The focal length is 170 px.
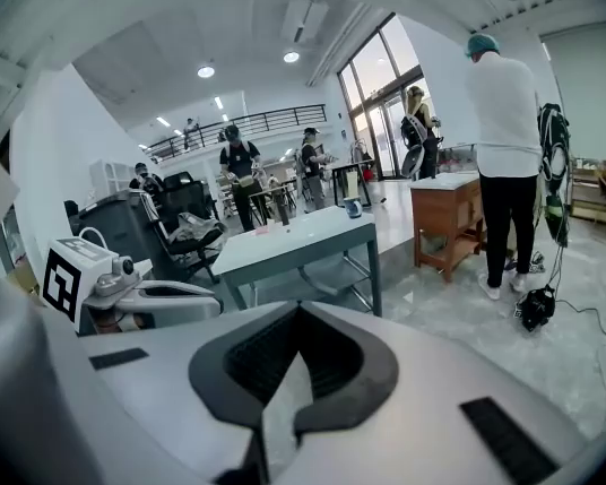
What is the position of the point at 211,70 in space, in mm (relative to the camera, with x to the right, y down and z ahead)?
(-2809, -5070, 3254)

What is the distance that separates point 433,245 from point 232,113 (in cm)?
716.4

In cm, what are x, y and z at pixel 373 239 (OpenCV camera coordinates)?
(31.7, -1.1, 73.8)

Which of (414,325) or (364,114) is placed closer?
(414,325)

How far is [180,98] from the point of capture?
13.007ft

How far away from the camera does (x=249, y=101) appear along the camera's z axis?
4.85 meters

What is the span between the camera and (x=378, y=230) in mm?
1758

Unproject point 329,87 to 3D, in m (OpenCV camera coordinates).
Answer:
(1.025, -5.837, 4.907)

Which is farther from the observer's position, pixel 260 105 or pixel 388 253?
pixel 260 105

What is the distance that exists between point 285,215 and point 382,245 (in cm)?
94.6

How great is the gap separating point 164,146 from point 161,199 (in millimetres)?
5866

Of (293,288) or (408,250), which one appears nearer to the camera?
(293,288)

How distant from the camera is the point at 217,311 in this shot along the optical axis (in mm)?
159

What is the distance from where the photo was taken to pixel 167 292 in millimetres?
157

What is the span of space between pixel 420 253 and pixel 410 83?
4.37m

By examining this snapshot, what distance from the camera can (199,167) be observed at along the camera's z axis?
17.297ft

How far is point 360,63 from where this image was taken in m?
3.52

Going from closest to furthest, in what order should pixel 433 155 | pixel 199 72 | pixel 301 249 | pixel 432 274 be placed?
pixel 301 249 < pixel 432 274 < pixel 433 155 < pixel 199 72

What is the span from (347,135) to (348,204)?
614.8cm

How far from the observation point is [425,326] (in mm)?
947

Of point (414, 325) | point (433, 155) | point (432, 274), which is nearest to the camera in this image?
point (414, 325)

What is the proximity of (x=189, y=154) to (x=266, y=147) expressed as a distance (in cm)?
285.9

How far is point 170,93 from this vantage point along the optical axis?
3660 millimetres
